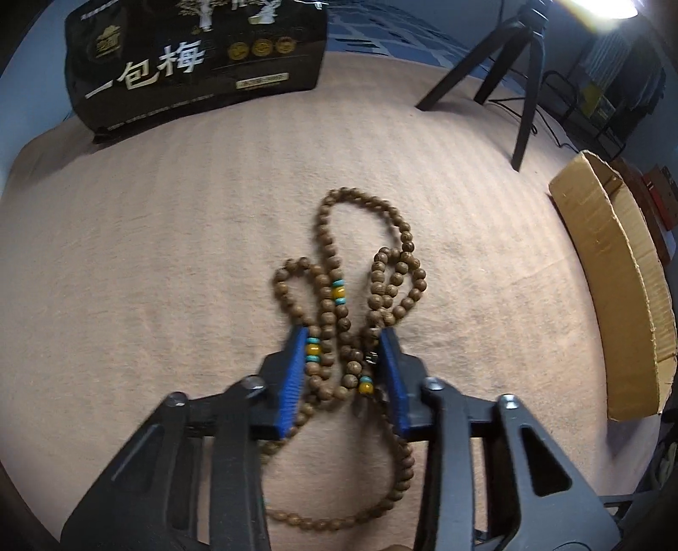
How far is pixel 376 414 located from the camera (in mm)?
106

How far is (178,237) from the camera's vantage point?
0.416 feet

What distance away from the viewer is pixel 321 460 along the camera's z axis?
0.093 meters

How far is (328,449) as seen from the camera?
96mm

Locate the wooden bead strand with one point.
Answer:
[343,322]

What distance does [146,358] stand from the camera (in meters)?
0.098

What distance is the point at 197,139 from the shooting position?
0.161 m

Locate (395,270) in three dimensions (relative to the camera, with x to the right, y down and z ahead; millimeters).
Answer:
(30, 1, 136)

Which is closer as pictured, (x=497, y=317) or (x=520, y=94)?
(x=497, y=317)

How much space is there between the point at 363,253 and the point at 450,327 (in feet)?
0.202

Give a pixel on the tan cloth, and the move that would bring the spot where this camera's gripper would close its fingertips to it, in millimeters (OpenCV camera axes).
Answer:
(148, 254), offset (-108, -42, -11)

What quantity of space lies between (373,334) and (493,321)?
0.077 meters

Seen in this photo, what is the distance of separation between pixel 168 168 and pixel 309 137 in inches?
4.20

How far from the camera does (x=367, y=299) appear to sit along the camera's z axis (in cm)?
12.4

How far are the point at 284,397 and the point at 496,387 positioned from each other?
117 mm

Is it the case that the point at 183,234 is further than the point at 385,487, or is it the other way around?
the point at 183,234

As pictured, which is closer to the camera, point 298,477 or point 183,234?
point 298,477

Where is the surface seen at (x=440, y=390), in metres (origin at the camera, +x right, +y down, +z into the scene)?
(0.031, 0.039, 0.071)

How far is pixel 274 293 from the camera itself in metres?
0.123
